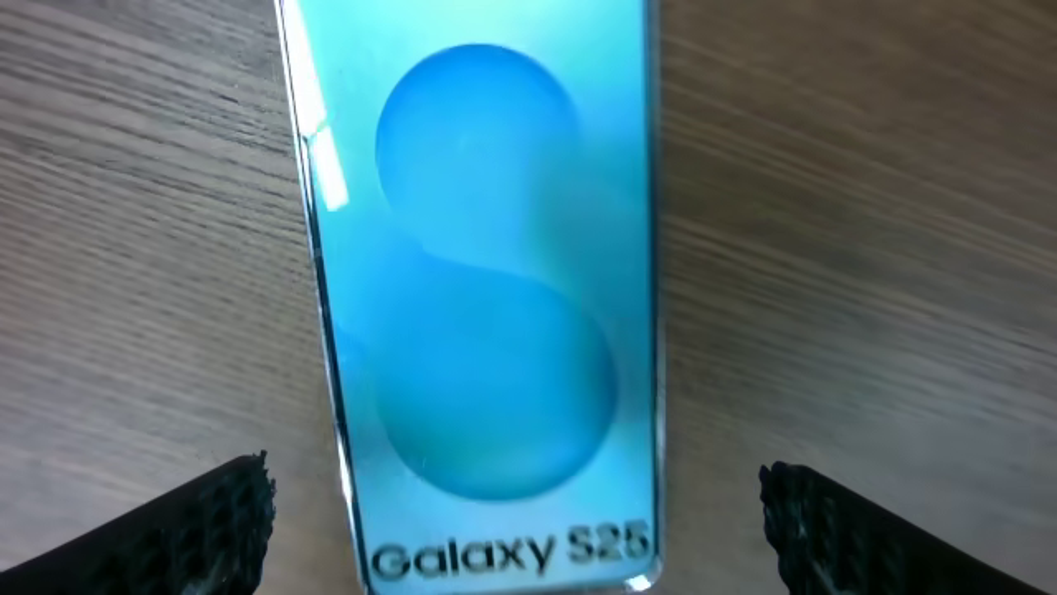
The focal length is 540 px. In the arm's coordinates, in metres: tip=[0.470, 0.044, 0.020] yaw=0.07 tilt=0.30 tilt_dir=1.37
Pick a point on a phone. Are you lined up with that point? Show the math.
Phone: pixel (488, 298)
Spot straight below the gripper: (517, 438)
Gap right in the picture ≈ -0.006 m
Gap up in the picture ≈ 0.030 m
Picture right, in the arm's axes = (cos(yaw), sin(yaw)) = (cos(0.07), sin(0.07)) = (0.998, 0.070)
Picture up, in the arm's axes = (-sin(yaw), cos(yaw)) = (-0.070, 0.998)
Move = gap right * picture right + gap up * picture up = -0.006 * (0.998, 0.070) + 0.030 * (-0.070, 0.998) = (-0.008, 0.030) m
Target = tip + move = (0.470, 0.044) + (-0.008, 0.030) = (0.462, 0.074) m
Length of the move = sqrt((-0.008)^2 + 0.030^2) = 0.031 m
Lined up (within 0.02 m)? 0.031 >= 0.02, so no
